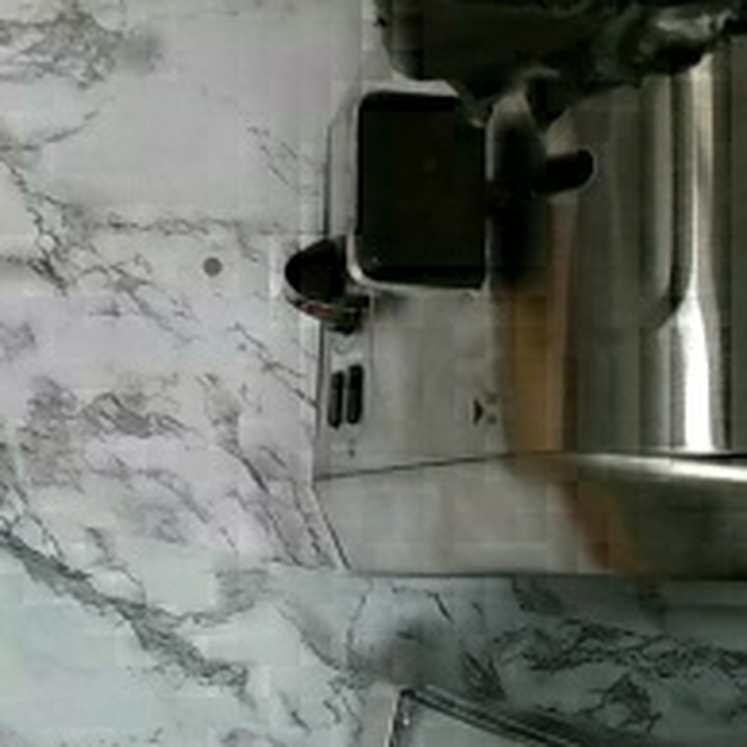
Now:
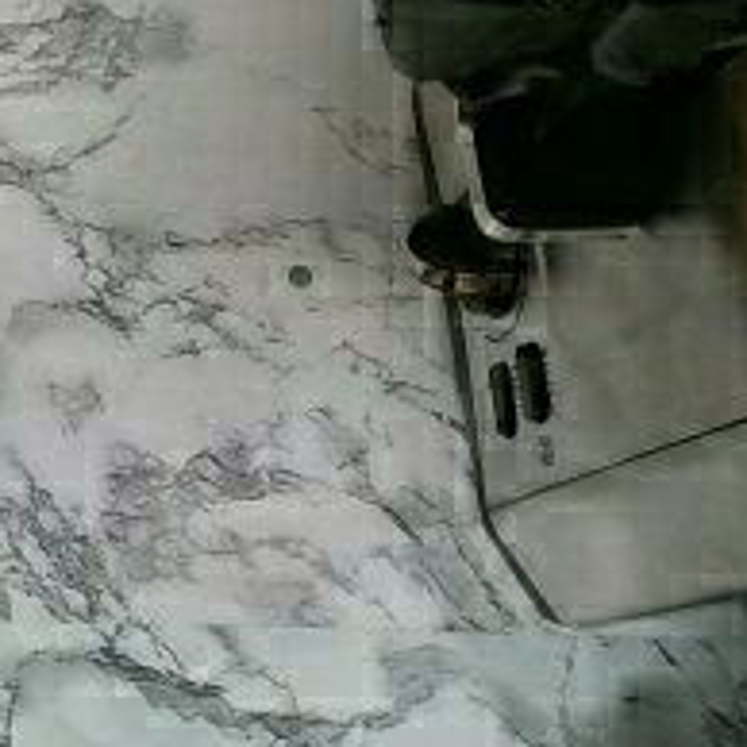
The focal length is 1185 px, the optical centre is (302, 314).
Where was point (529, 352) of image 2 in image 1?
[354, 371]
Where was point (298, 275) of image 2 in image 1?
[211, 265]
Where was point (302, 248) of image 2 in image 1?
[218, 244]
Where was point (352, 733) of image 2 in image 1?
[183, 625]
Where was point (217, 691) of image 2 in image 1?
[85, 576]
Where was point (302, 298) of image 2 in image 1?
[210, 284]
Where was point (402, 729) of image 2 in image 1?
[222, 628]
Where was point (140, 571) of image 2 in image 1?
[41, 478]
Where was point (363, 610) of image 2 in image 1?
[211, 535]
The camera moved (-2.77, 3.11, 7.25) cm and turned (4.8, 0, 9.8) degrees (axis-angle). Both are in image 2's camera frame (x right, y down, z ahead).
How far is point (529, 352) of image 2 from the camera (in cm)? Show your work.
Match in image 1: (354, 371)
Lens distortion: small
Corrected for the turn = (354, 371) rotated by (-4.8, 0, -9.8) degrees = (372, 461)
Disparity in x = 372 - 529 = -157 px
Pixels from centre = 372 - 302 = 70 px
Depth = (focal length · move right - pixels from centre · move ahead) / disparity = (1185 · (-2.77) - 70 · 7.25) / (-157) = (-3282.45 - 507.5) / (-157) = -3789.95 / (-157) = 24.1 cm
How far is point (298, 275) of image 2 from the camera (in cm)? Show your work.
Match in image 1: (211, 265)
Lens distortion: small
Corrected for the turn = (211, 265) rotated by (-4.8, 0, -9.8) degrees = (212, 380)
Disparity in y = 380 - 275 = 105 px
Pixels from centre = 380 - 314 = 66 px
Depth = (focal length · move down - pixels from centre · move ahead) / disparity = (1185 · 3.11 - 66 · 7.25) / 105 = (3685.35 - 478.5) / 105 = 3206.85 / 105 = 30.5 cm
